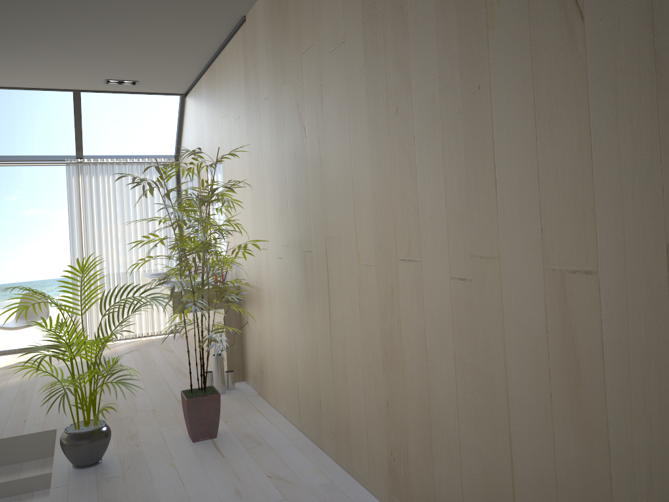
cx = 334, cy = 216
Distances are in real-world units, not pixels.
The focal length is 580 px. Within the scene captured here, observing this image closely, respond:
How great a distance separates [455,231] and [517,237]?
11.9 inches

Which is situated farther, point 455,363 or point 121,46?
point 121,46

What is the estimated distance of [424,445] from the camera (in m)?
2.21

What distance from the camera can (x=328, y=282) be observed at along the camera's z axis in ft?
9.82

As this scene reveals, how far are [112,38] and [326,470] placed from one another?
352cm

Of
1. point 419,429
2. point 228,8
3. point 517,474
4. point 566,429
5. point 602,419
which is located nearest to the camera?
point 602,419

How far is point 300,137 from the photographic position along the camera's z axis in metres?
3.26

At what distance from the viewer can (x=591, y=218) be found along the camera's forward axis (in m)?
1.44

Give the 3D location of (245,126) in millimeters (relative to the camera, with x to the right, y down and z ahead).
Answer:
(-655, -664, 4279)

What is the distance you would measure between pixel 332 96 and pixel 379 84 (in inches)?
18.7

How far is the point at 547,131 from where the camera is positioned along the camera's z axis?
5.13 ft

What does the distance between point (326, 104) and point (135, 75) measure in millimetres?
3360

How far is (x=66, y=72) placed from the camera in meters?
5.35

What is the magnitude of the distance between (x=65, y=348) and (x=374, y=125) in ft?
6.74

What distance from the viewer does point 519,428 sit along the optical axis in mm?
1718

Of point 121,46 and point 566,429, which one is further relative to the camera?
point 121,46

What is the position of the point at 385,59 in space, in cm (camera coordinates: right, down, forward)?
(21, -63, 235)

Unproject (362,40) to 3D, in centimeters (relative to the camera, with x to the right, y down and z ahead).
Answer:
(12, -77, 252)

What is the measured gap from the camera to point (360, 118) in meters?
2.57

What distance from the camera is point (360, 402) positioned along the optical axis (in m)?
2.71

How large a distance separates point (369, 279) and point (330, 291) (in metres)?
0.46

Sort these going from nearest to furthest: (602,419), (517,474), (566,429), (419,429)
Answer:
(602,419), (566,429), (517,474), (419,429)
